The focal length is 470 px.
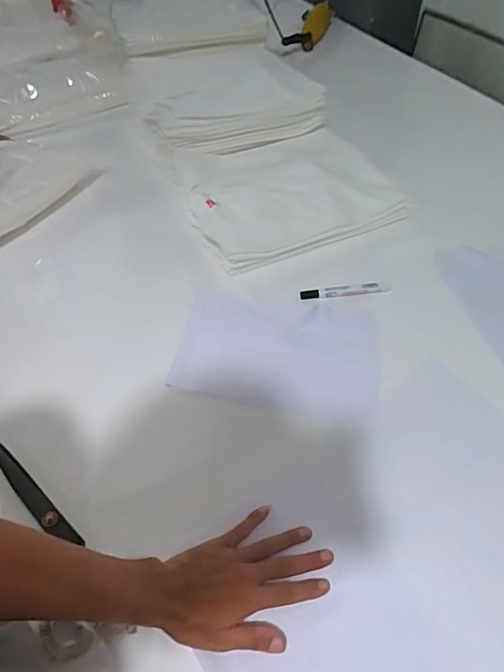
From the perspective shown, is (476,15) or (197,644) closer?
(197,644)

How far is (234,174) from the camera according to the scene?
89.9 centimetres

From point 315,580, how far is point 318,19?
133.8 centimetres

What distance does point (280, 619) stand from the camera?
47.9 centimetres

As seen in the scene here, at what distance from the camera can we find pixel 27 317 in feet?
2.956

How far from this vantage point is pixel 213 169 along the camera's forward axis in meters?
0.902

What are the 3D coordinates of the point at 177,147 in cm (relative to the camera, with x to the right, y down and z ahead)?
(-14.0, -35.3, 88.4)

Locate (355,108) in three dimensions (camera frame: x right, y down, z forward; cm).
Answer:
(20.9, -45.8, 95.0)

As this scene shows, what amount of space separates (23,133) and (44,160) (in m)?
0.186

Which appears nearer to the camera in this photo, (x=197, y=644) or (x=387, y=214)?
(x=197, y=644)

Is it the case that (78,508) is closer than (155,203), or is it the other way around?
(78,508)

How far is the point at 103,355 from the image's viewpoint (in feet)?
3.047

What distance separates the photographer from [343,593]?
49.3 centimetres

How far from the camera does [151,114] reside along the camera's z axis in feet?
3.052

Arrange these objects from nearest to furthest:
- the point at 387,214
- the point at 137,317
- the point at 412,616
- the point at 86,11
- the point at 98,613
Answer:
the point at 98,613
the point at 412,616
the point at 387,214
the point at 137,317
the point at 86,11

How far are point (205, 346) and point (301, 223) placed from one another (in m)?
0.281

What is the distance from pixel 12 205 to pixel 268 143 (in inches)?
19.43

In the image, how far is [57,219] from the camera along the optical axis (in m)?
0.893

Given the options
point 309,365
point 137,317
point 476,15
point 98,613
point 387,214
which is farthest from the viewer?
point 476,15

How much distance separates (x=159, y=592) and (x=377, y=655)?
0.726 feet

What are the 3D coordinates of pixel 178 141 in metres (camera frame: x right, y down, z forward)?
(-0.136, -0.359, 0.872)

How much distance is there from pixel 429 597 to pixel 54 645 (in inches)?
14.93

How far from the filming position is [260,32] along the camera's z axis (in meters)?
1.120
